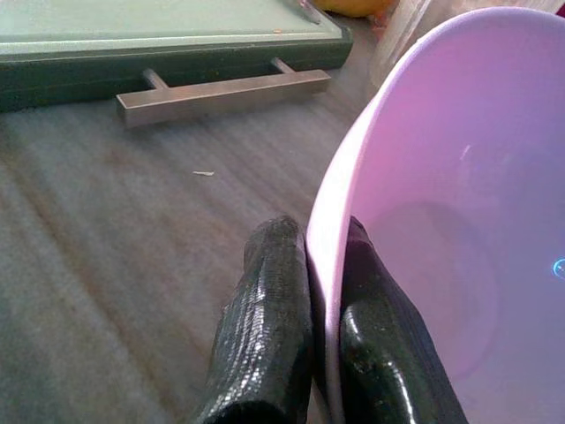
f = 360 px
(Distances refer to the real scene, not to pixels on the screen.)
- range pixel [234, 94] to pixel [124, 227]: 9 centimeters
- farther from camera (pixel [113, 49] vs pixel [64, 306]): pixel [113, 49]
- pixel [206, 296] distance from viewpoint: 13 centimeters
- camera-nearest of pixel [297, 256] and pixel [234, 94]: pixel [297, 256]
